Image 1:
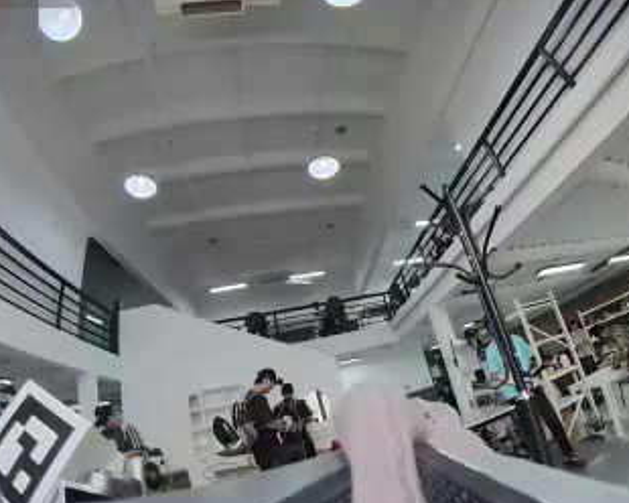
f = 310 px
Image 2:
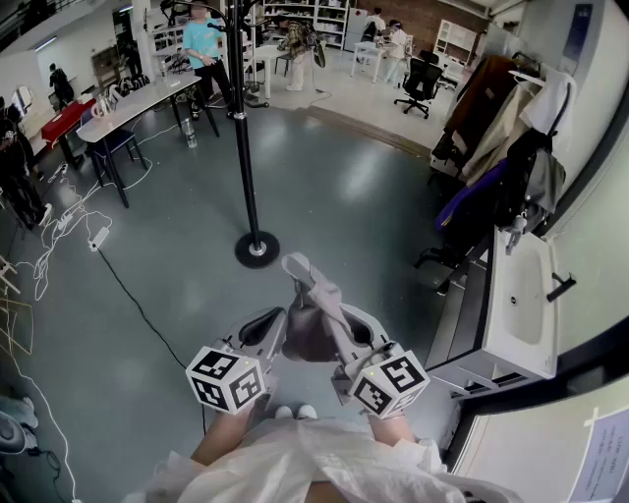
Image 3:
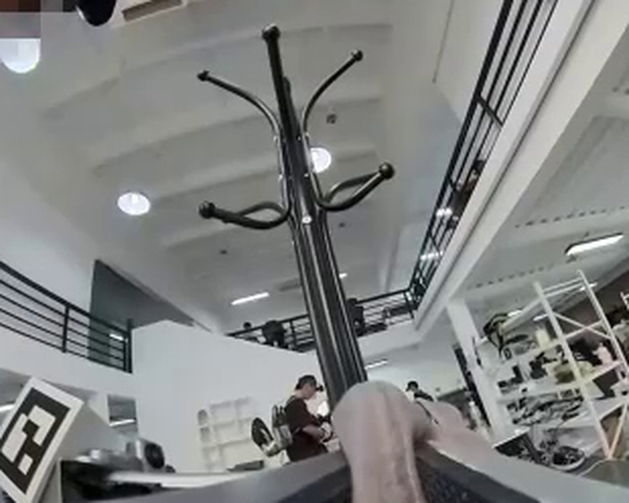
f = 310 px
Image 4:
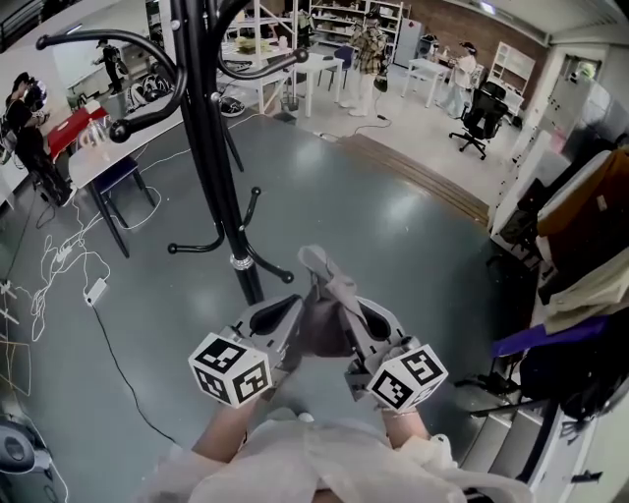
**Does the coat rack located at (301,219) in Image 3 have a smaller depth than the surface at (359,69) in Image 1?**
yep

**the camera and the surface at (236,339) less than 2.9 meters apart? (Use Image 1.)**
nope

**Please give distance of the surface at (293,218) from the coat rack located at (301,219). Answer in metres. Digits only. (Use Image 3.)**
0.02

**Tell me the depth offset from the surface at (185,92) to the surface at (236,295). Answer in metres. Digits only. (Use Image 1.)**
3.42

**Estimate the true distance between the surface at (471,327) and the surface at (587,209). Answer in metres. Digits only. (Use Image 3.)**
2.36

